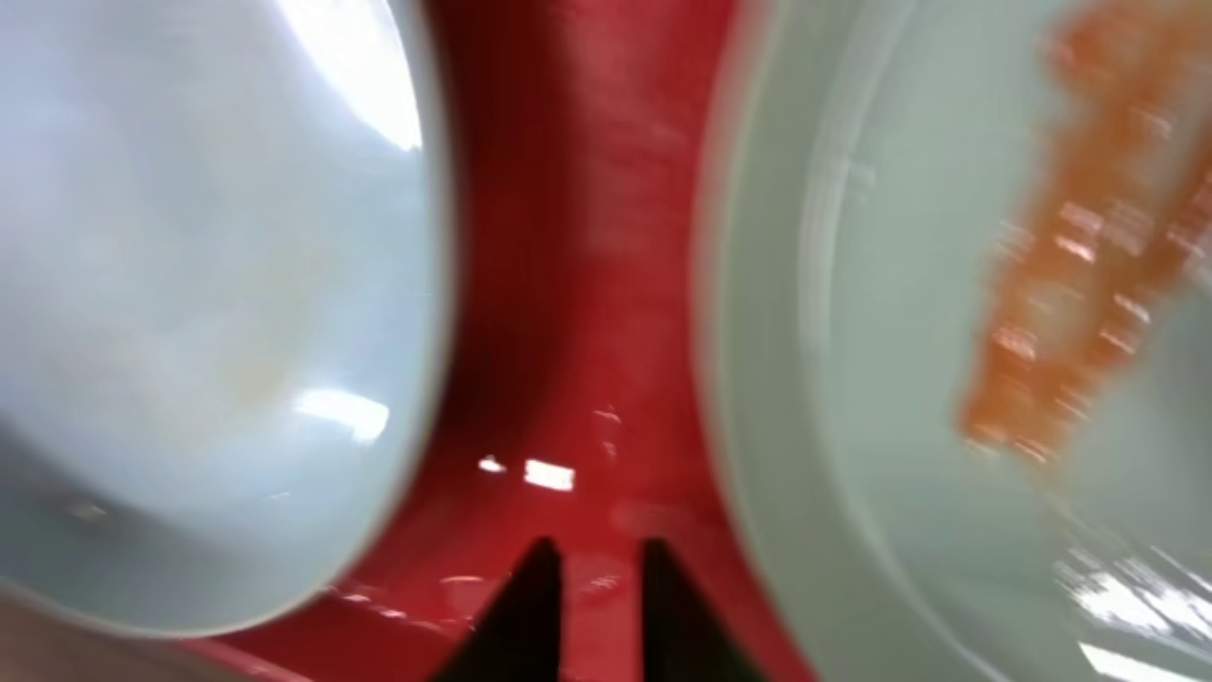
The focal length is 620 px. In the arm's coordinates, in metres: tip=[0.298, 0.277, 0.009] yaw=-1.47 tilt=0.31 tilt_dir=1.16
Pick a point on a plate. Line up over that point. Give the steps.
Plate: at (230, 230)
Spot straight below the gripper: (623, 512)
Offset right in the image ≈ -0.074 m
Offset up in the image ≈ 0.048 m
Image right, in the arm's axes = (cos(yaw), sin(yaw)) = (cos(-1.47), sin(-1.47)) = (0.101, -0.995)
Image up, in the arm's axes = (-sin(yaw), cos(yaw)) = (0.995, 0.101)
Move = offset right × image right + offset up × image up = -0.074 × (0.101, -0.995) + 0.048 × (0.995, 0.101) = (0.040, 0.078) m
Goal = tip + move = (0.298, 0.277) + (0.040, 0.078) = (0.338, 0.355) m
Length of the move = √(0.040² + 0.078²) = 0.088 m
Lined up already (within 0.02 m)? 0.088 ≥ 0.02, so no
